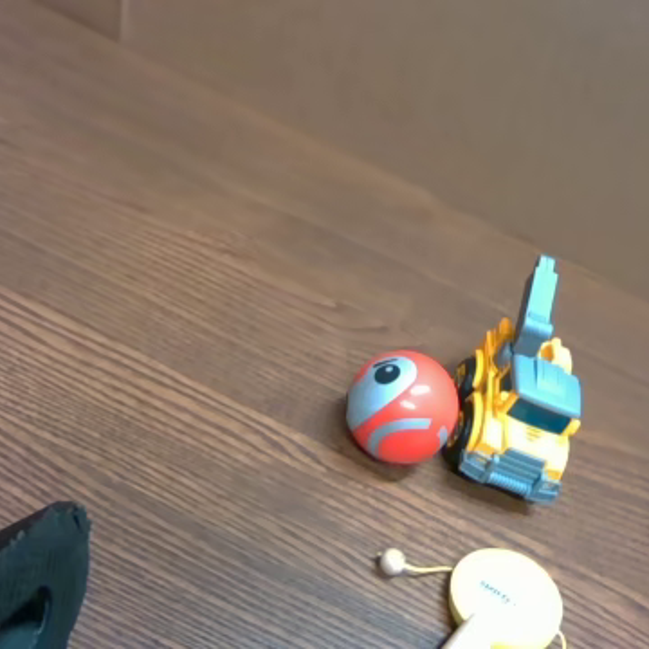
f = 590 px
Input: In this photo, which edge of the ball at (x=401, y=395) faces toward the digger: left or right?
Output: Right
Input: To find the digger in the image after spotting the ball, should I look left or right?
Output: Right
